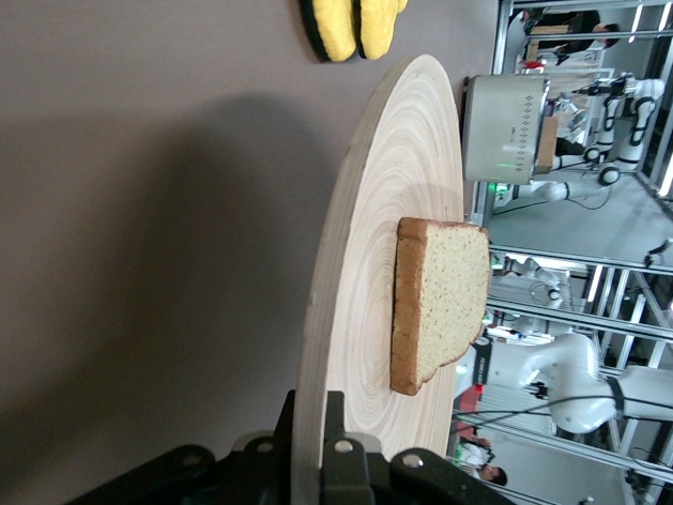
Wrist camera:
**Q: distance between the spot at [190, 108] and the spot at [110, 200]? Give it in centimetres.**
6.2 centimetres.

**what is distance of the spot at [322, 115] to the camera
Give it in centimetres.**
32.5 centimetres.

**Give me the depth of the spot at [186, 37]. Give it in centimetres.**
19.2 centimetres.

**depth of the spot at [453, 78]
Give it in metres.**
0.820 metres.

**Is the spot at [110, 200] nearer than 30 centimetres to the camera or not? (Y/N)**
Y.

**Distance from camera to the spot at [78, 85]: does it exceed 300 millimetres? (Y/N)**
N.

